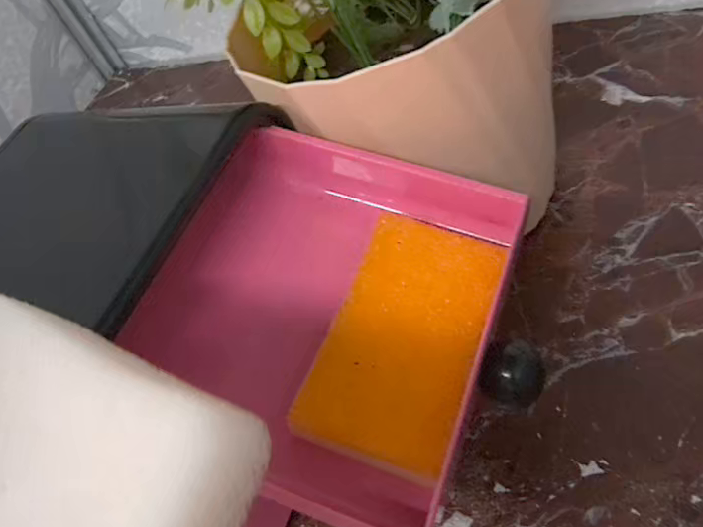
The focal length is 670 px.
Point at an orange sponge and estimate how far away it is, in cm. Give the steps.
Position in the image: (380, 401)
Opposite edges: (360, 456), (435, 227)
Span in the image = √((435 − 360)² + (456 − 227)²) = 241 px
True span ≈ 11.4 cm
Distance = focal length × true span ÷ span in the image = 670 × 11.4 ÷ 241 = 31.7 cm
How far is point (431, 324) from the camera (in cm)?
31.1
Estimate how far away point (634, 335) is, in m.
0.399
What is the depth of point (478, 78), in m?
0.353
